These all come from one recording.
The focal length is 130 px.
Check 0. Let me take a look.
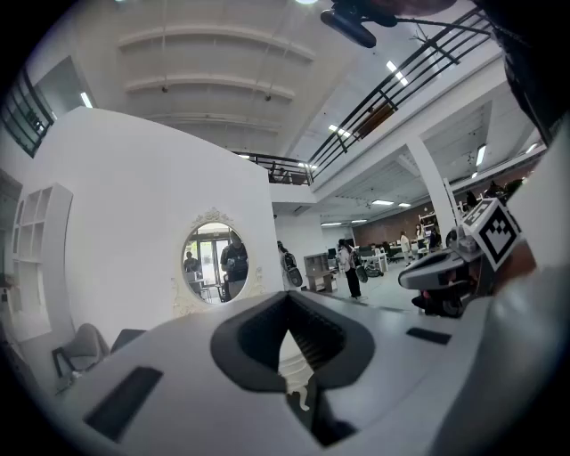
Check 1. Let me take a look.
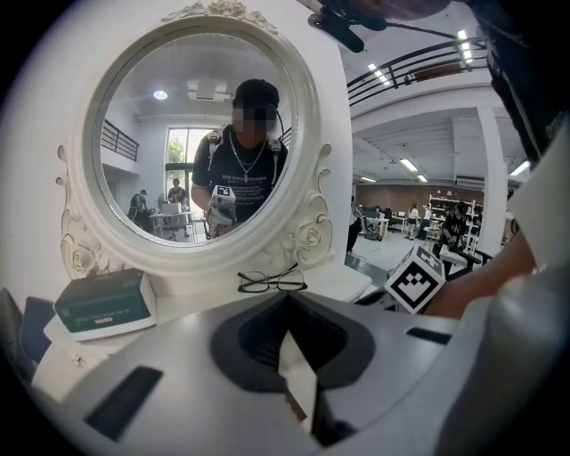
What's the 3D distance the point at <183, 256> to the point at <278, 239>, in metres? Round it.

0.2 m

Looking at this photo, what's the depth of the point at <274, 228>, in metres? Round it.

0.3 m

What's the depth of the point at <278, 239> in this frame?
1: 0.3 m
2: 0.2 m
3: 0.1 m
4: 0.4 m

1

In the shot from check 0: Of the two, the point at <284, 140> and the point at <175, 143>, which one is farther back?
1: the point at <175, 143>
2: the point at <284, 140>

2

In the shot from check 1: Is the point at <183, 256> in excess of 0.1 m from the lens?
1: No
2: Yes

2

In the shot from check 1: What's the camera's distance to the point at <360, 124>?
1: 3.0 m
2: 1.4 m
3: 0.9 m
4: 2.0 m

4

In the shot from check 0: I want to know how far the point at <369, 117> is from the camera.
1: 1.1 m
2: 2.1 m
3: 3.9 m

2

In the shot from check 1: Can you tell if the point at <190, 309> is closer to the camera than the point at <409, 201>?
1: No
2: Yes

2

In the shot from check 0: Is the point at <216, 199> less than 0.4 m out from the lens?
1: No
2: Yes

1

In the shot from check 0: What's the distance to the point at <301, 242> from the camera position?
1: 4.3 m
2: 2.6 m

1

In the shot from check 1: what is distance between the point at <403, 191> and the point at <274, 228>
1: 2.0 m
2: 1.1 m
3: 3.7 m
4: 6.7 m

4

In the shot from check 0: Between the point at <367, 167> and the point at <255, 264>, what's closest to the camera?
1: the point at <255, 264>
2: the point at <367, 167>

1

